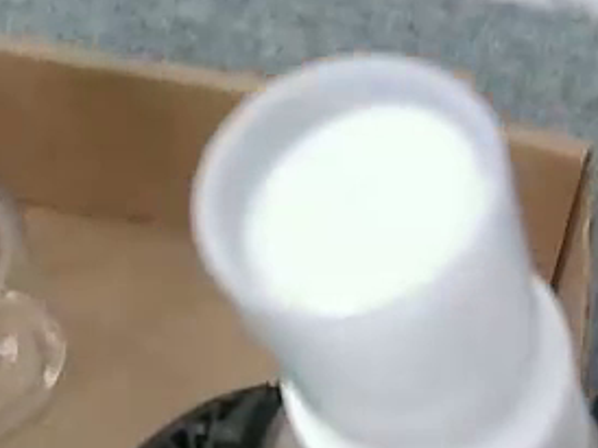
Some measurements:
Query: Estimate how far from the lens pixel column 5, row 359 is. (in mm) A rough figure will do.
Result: Roughly 232 mm from the viewpoint.
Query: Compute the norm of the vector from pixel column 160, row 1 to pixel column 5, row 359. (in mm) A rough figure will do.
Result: Somewhere around 116 mm.
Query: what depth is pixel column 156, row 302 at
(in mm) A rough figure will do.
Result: Approximately 238 mm.
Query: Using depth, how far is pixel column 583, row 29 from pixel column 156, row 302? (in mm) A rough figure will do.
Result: My estimate is 143 mm.
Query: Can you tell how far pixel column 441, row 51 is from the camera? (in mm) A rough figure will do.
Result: 276 mm.
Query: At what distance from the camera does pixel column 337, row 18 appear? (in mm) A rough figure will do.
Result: About 285 mm.
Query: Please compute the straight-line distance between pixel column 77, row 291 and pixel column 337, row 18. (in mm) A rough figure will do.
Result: Just about 107 mm.
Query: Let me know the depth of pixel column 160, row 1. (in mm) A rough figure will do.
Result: The depth is 293 mm.
